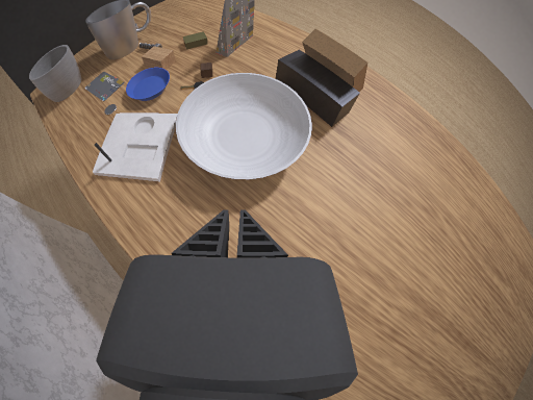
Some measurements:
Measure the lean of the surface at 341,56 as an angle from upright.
~59 degrees
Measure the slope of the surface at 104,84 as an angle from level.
~0 degrees
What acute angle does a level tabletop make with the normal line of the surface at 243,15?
~0 degrees
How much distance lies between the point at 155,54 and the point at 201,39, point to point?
~98 millimeters
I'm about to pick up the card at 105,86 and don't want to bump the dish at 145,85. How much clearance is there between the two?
~31 millimeters
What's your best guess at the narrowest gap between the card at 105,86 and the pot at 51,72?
~24 millimeters
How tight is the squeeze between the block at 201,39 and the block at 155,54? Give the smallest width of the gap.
~40 millimeters
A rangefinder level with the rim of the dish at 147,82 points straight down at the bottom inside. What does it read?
~13 millimeters
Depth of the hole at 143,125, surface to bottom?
~8 millimeters
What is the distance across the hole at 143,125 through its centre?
~35 millimeters
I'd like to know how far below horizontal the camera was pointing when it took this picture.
~70 degrees
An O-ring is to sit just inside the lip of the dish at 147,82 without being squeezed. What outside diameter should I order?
~77 millimeters
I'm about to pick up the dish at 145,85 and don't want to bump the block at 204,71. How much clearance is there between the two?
~52 millimeters
